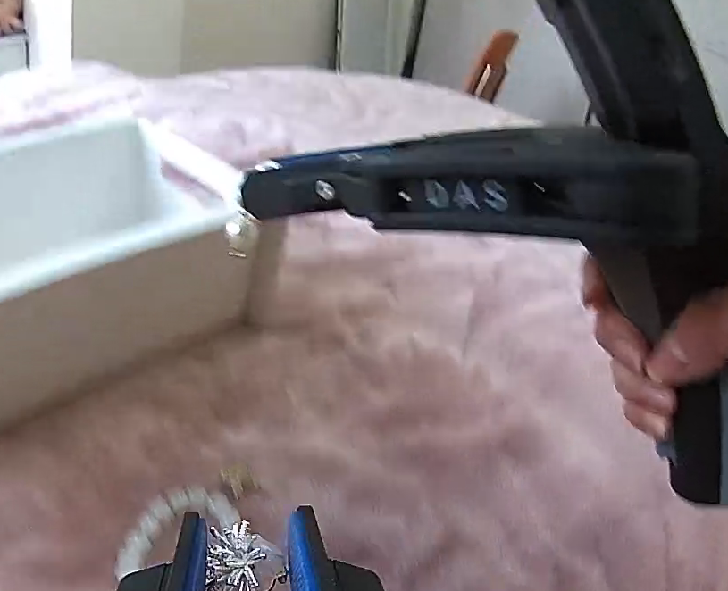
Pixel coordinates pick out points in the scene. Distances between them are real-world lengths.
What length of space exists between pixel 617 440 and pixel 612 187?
283mm

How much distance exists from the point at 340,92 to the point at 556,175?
1.101 m

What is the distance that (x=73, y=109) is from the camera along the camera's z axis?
609 mm

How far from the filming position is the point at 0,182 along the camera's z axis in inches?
12.63

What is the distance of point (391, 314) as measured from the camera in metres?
0.396

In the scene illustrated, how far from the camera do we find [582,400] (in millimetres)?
360

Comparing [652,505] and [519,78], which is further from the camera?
[519,78]

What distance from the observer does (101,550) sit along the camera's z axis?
20.4cm

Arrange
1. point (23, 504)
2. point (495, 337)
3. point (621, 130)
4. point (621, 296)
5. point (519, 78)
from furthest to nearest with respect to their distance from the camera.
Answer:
point (519, 78), point (495, 337), point (23, 504), point (621, 296), point (621, 130)

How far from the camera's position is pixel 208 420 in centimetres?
29.0

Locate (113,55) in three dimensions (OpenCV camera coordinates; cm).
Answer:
(-67.6, -73.5, 138.5)

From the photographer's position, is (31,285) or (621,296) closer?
(621,296)

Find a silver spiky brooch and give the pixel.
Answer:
[235,567]

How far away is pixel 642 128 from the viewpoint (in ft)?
0.394

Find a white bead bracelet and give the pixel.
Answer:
(157, 520)

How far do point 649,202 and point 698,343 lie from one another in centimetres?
5.9

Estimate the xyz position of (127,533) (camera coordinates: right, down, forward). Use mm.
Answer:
(-106, 108, 216)

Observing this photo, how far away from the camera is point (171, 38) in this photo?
150.7 cm

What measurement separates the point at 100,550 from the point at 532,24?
8.448 feet
